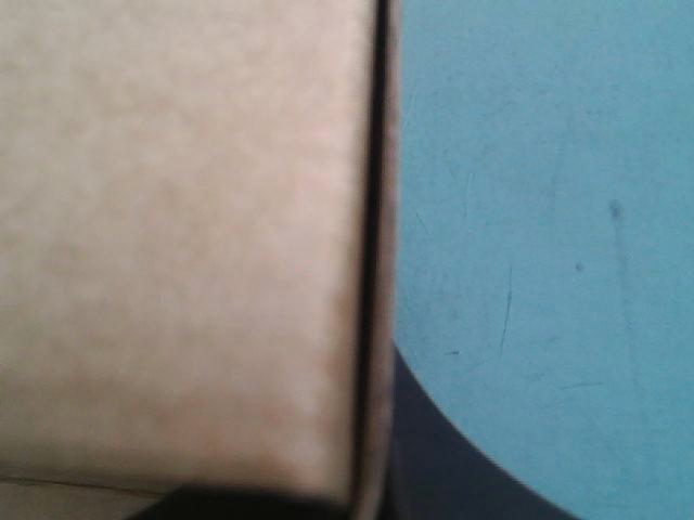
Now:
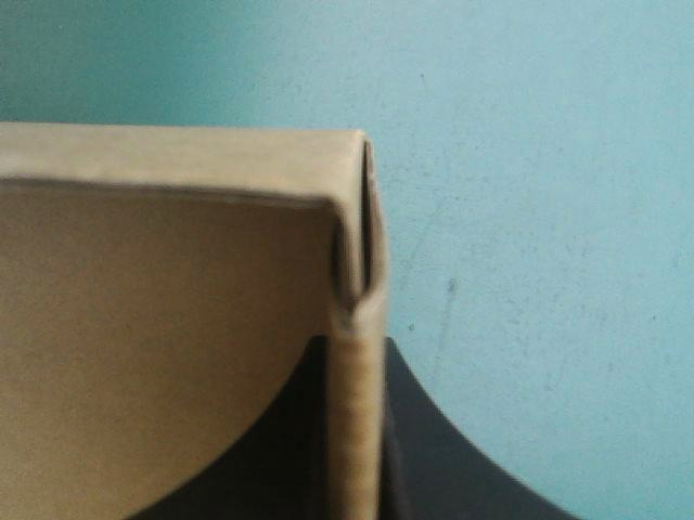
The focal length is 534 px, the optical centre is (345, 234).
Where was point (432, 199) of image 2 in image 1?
[558, 116]
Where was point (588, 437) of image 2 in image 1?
out of view
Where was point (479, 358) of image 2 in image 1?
[681, 294]
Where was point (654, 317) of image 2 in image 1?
out of view
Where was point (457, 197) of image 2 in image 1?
[588, 110]
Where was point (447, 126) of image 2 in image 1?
[552, 39]
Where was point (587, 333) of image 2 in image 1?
out of view
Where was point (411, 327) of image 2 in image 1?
[578, 268]
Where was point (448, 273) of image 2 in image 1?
[605, 196]
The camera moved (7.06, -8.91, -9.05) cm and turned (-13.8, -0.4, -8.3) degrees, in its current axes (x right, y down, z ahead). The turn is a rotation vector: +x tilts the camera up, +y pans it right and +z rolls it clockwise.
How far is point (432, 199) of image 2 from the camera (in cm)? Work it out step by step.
Same point in image 1: (558, 116)
Lens distortion: small
With the camera's turn undone = (558, 116) rotated by (13.8, 0.4, 8.3) degrees = (606, 7)
Disparity in y = 7 − 199 = -192 px
Pixels from centre = 7 − 234 = -227 px
Depth = (focal length × move down − pixels from centre × move ahead) / disparity = (534 × (-8.91) − (-227) × (-9.05)) / (-192) = (-4757.94 − 2054.35) / (-192) = -6812.29 / (-192) = 35.5 cm
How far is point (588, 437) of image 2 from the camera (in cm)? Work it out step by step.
Same point in image 1: out of view, so can't triangulate
Depth by eye ≈ 33.8 cm
